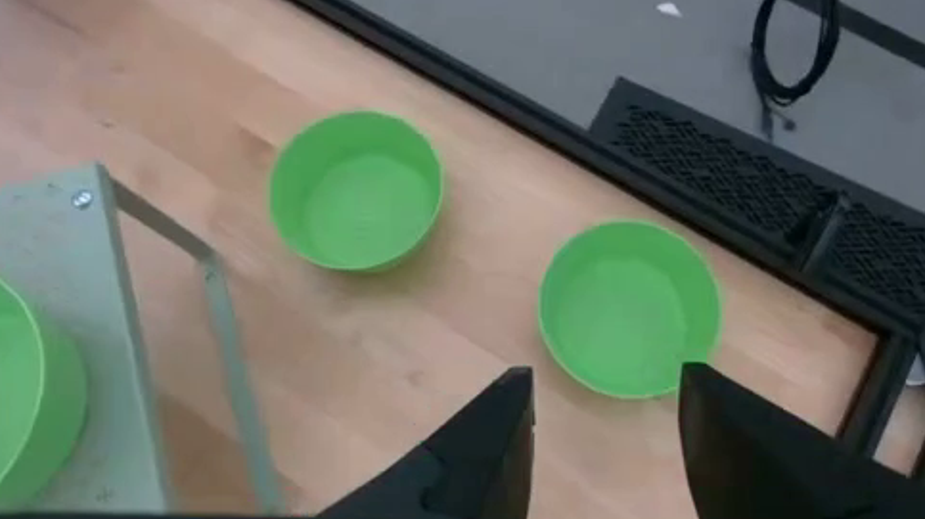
toward the green mini bowl seen at 4,364, the camera-relative depth direction for the plain green bowl seen at 629,305: closer
Which way the green mini bowl seen at 4,364 moves to reach the plain green bowl seen at 629,305, left or right in the image: right.
